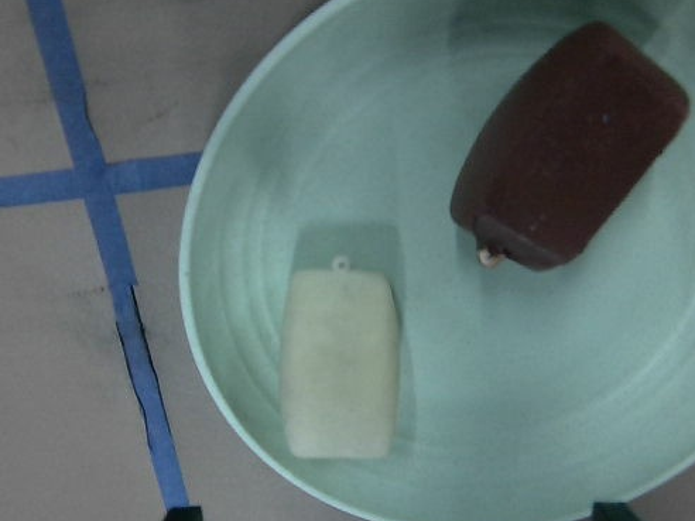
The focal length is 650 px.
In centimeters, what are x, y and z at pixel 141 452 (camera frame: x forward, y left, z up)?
(25.3, 8.1, -7.5)

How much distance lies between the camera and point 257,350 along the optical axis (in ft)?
0.74

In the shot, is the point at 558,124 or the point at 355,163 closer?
the point at 558,124

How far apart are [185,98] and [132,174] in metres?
0.03

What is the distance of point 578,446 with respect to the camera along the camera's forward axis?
24.6 centimetres

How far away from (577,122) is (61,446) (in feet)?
0.71

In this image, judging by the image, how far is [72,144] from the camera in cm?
20.3

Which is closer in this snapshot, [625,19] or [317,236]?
[625,19]

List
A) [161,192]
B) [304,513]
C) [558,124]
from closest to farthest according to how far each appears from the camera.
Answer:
[558,124] → [161,192] → [304,513]

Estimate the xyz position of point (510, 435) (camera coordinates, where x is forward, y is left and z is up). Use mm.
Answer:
(249, -63, -67)

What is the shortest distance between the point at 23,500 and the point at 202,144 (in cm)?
16.9

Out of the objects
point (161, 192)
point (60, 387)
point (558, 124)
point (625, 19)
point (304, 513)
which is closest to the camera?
point (558, 124)

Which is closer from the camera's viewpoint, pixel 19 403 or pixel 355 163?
pixel 355 163

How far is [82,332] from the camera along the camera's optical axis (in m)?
0.23

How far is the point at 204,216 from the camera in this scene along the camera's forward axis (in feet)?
0.62

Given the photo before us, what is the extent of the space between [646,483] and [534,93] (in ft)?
0.50

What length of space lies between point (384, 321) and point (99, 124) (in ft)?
0.35

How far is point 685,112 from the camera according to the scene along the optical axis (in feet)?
0.53

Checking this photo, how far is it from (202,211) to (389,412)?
3.22 inches

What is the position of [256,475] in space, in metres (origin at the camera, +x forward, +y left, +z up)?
(0.260, 0.037, -0.086)

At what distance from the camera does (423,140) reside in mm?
203

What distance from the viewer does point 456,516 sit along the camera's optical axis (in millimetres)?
243

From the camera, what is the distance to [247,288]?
21.7 cm
